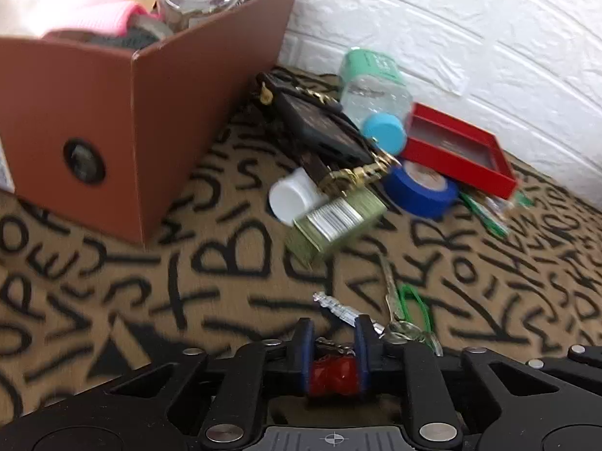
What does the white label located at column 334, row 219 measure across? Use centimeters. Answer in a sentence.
The real-world width of the white label located at column 334, row 219 is close to 1.9 centimeters.
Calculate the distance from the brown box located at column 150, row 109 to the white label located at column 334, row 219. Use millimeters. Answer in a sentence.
Between the brown box located at column 150, row 109 and the white label located at column 334, row 219, the distance is 111 millimeters.
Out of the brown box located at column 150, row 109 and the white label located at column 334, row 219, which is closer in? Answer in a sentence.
The brown box located at column 150, row 109 and the white label located at column 334, row 219 differ in depth, and the closer of them is the brown box.
